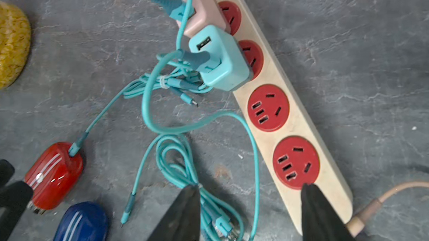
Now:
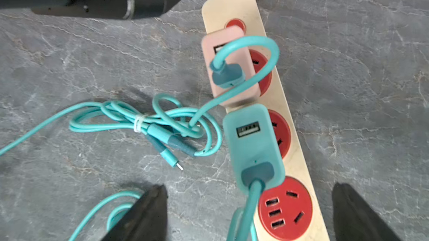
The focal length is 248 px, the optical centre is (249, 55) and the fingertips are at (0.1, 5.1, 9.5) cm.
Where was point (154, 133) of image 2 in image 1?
[171, 83]
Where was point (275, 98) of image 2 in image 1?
[246, 30]
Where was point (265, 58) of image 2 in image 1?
[234, 4]
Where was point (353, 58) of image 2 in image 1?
out of view
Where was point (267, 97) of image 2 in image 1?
[240, 31]
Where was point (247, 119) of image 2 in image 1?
[202, 37]
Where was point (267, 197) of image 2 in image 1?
[252, 103]
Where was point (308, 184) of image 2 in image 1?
[282, 86]
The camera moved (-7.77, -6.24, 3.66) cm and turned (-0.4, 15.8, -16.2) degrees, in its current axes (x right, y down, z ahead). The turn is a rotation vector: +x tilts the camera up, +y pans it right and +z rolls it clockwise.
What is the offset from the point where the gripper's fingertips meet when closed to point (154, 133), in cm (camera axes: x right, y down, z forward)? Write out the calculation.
In image 1: (171, 83)
Lens distortion: small
Without the rotation = (171, 83) rotated by (0.4, -15.8, 16.2) degrees = (82, 48)
Parallax in y = 48 − 133 = -85 px
Pixels from centre = 48 − 55 = -7 px
Depth = (focal length × move down − pixels from centre × move ahead) / parallax = (248 × (-6.24) − (-7) × 3.66) / (-85) = (-1547.52 − (-25.62)) / (-85) = -1521.9 / (-85) = 17.9 cm
Right of the camera ≈ -6.9 cm
Down from the camera ≈ 5.3 cm
From the fingertips = (right, down, depth) − fingertips = (-6.9, 5.3, 17.9) − (0.1, 5.1, 9.5) = (-7.0, 0.2, 8.4) cm
Would the fingertips close on that exact spot? no
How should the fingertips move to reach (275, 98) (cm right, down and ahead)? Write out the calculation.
In image 1: (246, 30)
Lens distortion: small
Without the rotation = (246, 30) rotated by (0.4, -15.8, 16.2) degrees = (184, 18)
Parallax in x = 184 − 275 = -91 px
Pixels from centre = 184 − 249 = -65 px
Depth = (focal length × move right − pixels from centre × move ahead) / parallax = (248 × (-7.77) − (-65) × 3.66) / (-91) = (-1926.96 − (-237.9)) / (-91) = -1689.06 / (-91) = 18.6 cm
Right of the camera ≈ 2.0 cm
Down from the camera ≈ 3.0 cm
From the fingertips = (right, down, depth) − fingertips = (2.0, 3.0, 18.6) − (0.1, 5.1, 9.5) = (1.9, -2.1, 9.1) cm
Would the fingertips close on that exact spot? no
